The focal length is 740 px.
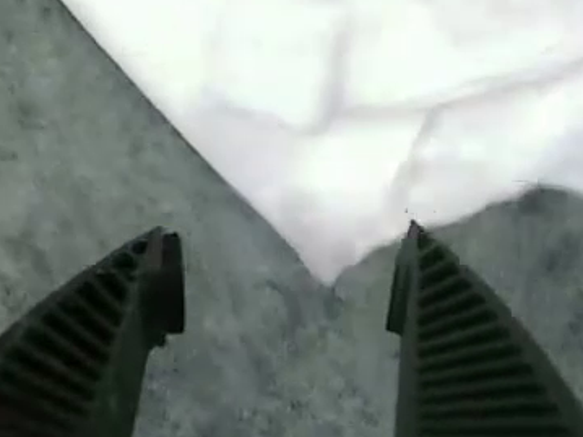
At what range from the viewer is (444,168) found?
0.590 feet

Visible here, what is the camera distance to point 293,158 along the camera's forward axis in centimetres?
17.7

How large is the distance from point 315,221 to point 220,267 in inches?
1.11

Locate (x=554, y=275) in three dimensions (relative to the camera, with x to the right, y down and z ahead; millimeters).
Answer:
(68, 14, 200)

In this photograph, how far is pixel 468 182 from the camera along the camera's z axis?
7.16 inches

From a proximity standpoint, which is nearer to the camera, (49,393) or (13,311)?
(49,393)

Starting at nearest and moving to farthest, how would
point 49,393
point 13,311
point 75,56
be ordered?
point 49,393 < point 75,56 < point 13,311

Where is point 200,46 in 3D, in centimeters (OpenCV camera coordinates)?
(-2.0, -3.9, 16.2)

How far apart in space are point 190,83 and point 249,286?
0.059 meters

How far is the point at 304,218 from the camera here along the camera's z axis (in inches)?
7.33

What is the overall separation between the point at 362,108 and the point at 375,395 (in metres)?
0.090

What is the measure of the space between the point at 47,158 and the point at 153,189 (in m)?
0.027

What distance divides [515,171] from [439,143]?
0.065ft

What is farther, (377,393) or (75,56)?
(377,393)

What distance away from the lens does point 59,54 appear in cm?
16.2

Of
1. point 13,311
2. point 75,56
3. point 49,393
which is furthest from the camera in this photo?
point 13,311

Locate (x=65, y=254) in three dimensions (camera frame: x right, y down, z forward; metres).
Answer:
(-0.059, 0.009, 0.190)

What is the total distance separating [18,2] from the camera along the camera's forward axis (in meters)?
0.155

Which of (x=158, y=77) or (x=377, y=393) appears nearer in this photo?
(x=158, y=77)

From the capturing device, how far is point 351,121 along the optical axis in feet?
0.568

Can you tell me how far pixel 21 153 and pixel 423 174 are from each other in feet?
0.320

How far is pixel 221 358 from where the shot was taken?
0.210m

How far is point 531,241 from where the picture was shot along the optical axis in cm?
19.4
